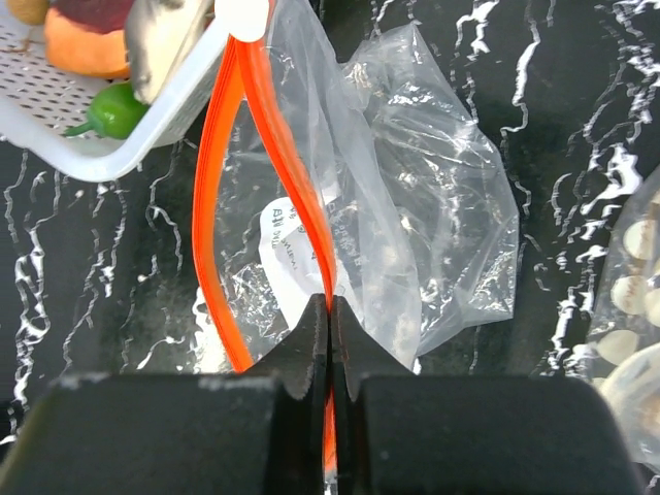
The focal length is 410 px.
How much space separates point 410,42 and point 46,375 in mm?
420

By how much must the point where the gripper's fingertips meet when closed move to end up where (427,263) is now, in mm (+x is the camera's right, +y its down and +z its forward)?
(77, -10, 176)

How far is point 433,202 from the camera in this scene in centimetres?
32.3

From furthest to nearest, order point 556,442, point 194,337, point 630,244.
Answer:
point 194,337 > point 630,244 > point 556,442

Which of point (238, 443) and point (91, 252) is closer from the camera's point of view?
point (238, 443)

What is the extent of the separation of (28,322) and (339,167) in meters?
0.306

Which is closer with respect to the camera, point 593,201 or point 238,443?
point 238,443

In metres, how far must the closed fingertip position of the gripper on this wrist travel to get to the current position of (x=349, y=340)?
0.050

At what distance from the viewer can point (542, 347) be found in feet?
1.047

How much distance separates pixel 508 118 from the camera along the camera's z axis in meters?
0.311

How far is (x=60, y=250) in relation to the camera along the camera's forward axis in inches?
13.67

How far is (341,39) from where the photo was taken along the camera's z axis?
318mm

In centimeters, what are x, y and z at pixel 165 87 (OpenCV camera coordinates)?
(-9.5, -9.3, 22.6)

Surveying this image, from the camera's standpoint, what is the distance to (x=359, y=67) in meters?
0.316

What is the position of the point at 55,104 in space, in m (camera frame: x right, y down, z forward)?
(-0.189, -0.100, 0.270)

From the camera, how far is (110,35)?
289 mm

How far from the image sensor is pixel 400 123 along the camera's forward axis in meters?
0.318

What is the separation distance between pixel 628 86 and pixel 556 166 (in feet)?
0.259

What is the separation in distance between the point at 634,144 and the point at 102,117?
379 mm

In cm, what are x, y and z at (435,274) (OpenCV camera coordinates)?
(8.2, 1.8, 32.4)

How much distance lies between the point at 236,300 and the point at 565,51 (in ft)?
1.060

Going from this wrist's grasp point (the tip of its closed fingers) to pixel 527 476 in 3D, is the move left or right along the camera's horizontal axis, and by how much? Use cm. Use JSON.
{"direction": "right", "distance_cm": 1.6}

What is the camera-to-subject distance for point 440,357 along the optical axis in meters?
0.326

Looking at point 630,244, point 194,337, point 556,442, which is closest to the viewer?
point 556,442

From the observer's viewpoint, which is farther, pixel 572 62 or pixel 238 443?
pixel 572 62

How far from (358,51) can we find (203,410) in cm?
33.3

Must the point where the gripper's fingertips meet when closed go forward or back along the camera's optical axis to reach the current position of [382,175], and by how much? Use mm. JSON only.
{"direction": "forward", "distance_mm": 175}
